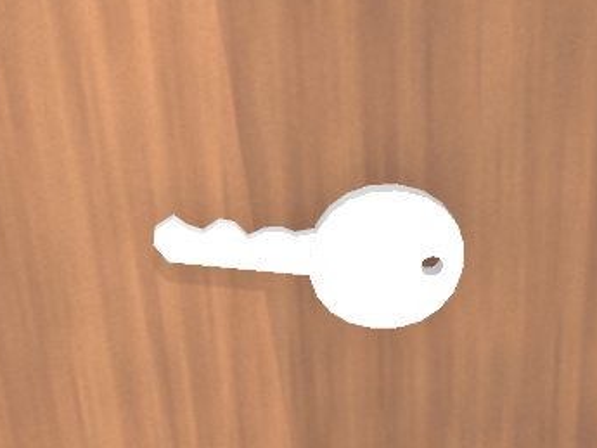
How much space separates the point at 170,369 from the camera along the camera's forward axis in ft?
0.633

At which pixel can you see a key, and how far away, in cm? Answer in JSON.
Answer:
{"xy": [345, 253], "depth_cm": 18.1}

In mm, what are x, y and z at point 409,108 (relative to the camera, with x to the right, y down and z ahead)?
(19, -20, 173)

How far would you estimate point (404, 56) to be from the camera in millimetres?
169

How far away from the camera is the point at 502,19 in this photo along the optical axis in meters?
0.168

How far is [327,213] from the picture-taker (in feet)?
0.586

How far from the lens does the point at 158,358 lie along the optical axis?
0.192m

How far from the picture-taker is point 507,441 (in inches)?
8.08

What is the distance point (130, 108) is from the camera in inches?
6.68

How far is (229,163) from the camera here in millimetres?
175
